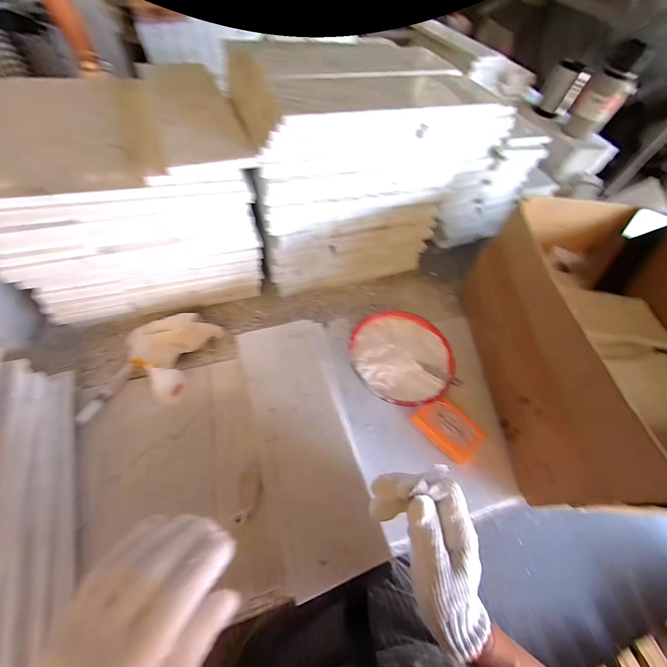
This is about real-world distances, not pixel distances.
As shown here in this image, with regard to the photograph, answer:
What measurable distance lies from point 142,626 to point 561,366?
440mm

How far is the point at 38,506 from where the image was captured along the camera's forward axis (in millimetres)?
317

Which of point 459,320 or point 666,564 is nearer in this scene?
point 459,320

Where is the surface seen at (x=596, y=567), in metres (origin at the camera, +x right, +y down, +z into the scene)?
(0.865, 0.773, 0.949)

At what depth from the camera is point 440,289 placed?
24.43 inches

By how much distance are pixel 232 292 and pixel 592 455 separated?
549mm

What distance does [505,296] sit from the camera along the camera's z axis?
1.445 ft

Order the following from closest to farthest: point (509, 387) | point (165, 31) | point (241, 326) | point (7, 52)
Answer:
point (509, 387) < point (241, 326) < point (7, 52) < point (165, 31)

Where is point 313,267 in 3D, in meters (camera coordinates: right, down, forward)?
(-0.039, -0.126, 0.547)

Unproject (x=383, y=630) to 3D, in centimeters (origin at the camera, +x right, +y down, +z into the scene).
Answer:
(6.5, 38.6, 37.4)

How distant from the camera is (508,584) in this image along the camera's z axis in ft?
3.23

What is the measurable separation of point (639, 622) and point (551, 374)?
118.9cm

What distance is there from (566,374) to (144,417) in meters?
0.55

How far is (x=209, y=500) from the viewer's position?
37.0 centimetres

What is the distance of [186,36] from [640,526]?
301.6 cm

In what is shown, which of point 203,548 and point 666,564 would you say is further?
point 666,564

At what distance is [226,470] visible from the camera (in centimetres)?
38.9

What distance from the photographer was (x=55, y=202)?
320 mm

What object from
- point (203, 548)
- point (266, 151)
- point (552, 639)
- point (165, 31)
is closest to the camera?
point (203, 548)

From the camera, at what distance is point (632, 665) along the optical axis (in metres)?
0.81

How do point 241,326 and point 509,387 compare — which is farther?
point 241,326

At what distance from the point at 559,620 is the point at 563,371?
3.904 feet

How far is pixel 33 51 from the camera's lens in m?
0.82
